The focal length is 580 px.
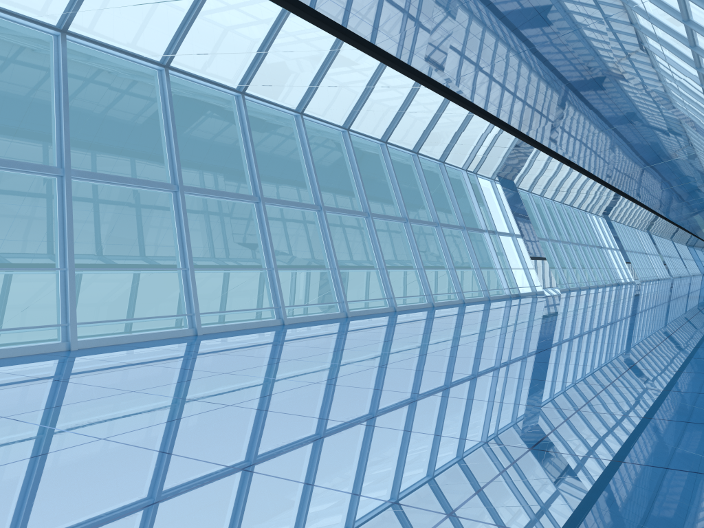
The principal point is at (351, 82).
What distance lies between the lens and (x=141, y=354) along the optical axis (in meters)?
6.53

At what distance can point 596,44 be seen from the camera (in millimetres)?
8556

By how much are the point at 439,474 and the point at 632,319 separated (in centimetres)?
939

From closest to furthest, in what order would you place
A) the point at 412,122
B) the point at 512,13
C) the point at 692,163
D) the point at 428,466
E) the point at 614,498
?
the point at 614,498 < the point at 428,466 < the point at 512,13 < the point at 412,122 < the point at 692,163

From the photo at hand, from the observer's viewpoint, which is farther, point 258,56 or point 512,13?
point 258,56

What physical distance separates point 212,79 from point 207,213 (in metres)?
41.1

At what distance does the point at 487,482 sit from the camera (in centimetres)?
240

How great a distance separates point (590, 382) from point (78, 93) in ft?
198

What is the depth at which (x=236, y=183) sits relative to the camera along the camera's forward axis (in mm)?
49015

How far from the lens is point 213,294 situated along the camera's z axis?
153 feet

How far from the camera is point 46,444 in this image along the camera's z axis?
9.97 ft

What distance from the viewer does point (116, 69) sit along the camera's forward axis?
57.5m

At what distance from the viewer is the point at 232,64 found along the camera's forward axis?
9578 mm

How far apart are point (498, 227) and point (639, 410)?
714 inches

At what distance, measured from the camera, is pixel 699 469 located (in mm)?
2523

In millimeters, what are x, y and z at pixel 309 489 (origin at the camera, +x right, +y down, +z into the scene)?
(-174, 1643, 2353)

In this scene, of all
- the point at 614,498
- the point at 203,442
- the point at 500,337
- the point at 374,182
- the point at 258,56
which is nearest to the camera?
the point at 614,498

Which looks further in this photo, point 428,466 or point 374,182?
point 374,182

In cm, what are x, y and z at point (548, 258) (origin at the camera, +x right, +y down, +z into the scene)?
(1494, 1342, 4432)

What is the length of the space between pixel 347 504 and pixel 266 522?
0.32m

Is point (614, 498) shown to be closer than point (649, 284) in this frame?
Yes

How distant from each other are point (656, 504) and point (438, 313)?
433 inches

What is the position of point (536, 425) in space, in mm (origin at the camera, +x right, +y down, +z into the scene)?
(1041, 1932, 3283)
